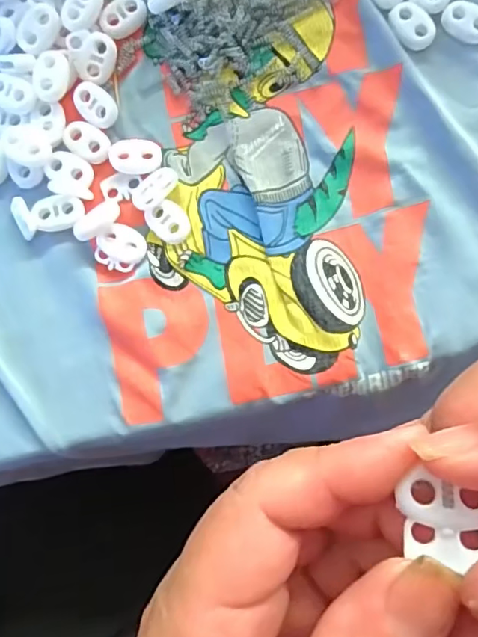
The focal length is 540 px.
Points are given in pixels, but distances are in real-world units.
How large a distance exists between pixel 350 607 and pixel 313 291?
13.1 centimetres

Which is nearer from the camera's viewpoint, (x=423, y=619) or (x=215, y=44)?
(x=423, y=619)

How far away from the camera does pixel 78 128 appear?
0.24 meters

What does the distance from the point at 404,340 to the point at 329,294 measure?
36mm

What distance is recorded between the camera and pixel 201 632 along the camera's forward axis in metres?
0.12

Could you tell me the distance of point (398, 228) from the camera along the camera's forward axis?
0.752 feet

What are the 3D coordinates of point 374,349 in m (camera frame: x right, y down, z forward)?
(0.057, 0.013, 0.228)

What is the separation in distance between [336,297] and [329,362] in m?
0.03

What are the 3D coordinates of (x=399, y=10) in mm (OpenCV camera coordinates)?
(70, -135, 231)

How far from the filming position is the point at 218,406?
231mm

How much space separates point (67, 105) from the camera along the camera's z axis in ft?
0.79

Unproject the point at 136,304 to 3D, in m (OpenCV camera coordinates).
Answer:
(-0.044, -0.006, 0.231)

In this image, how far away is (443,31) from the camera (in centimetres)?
23.2

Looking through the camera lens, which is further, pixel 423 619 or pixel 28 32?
pixel 28 32

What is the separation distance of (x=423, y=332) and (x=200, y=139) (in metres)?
0.13

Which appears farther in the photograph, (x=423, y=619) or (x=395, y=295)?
(x=395, y=295)

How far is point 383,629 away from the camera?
0.12 m

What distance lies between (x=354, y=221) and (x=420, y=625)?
0.518 feet

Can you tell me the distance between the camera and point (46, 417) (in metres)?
0.23

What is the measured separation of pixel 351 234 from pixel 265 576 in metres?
0.15

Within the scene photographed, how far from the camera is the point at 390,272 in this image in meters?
0.23
